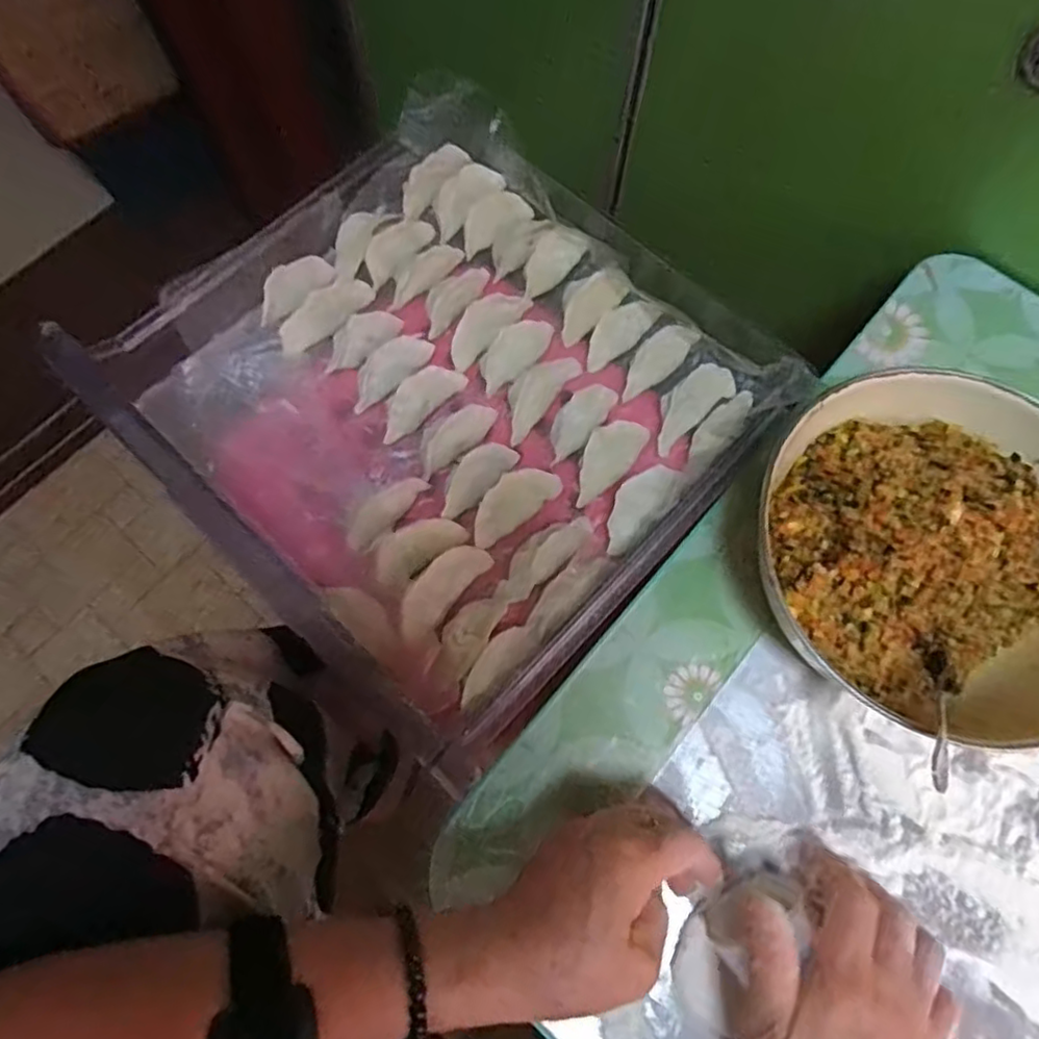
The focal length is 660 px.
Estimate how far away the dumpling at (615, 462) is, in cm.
47.2
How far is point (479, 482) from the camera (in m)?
0.46
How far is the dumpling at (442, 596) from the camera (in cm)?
43.9
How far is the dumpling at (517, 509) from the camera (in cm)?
46.4
